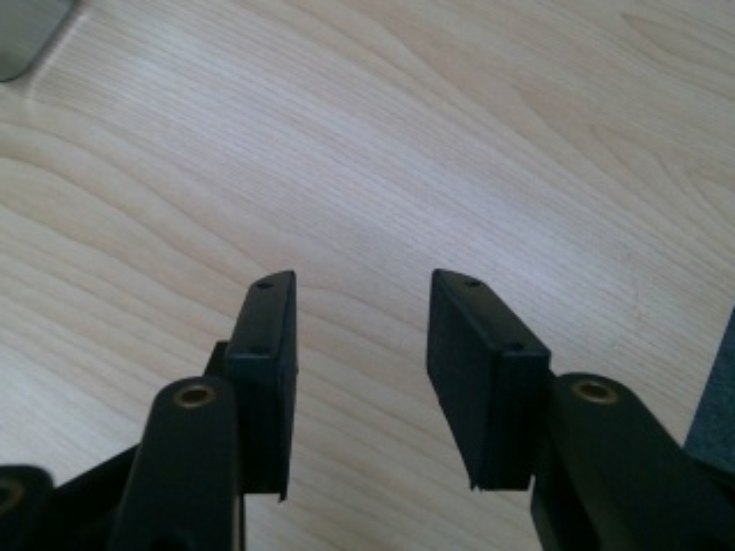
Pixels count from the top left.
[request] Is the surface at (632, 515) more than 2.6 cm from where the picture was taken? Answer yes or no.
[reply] yes
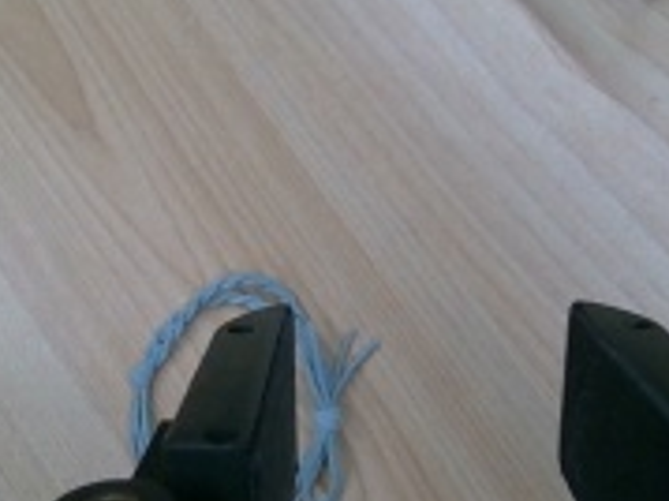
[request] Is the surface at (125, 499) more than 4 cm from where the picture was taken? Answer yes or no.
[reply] yes
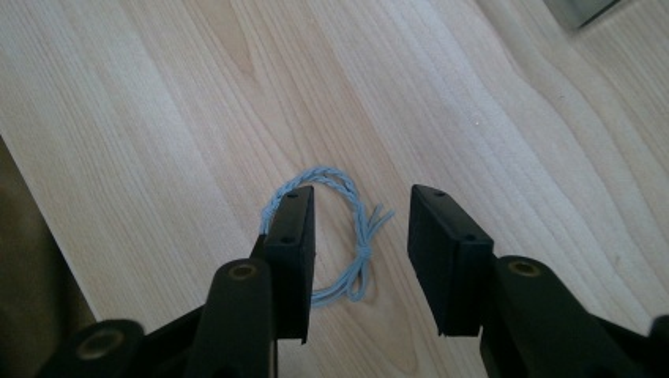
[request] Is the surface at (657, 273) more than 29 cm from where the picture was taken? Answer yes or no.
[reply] no
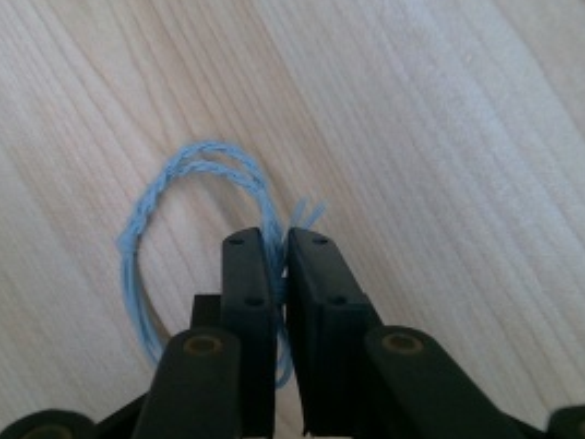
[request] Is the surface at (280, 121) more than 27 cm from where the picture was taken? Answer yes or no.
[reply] no
